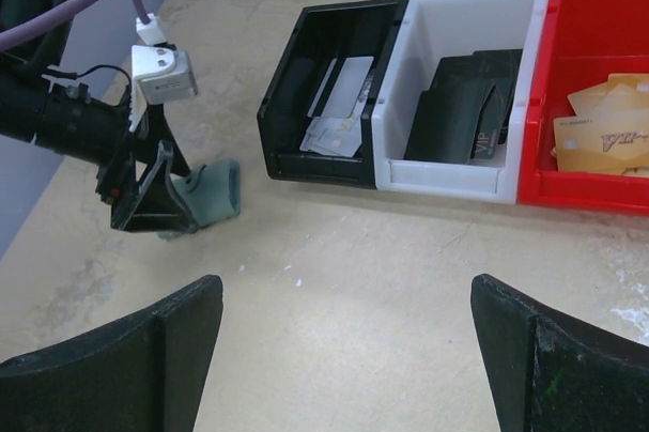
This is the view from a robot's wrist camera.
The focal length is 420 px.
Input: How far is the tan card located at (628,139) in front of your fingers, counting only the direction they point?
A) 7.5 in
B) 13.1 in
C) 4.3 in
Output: A
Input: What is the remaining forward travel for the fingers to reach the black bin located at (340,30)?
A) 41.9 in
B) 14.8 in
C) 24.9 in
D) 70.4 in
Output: B
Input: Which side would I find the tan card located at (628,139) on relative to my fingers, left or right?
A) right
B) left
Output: A
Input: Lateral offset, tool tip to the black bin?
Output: 0.3 in left
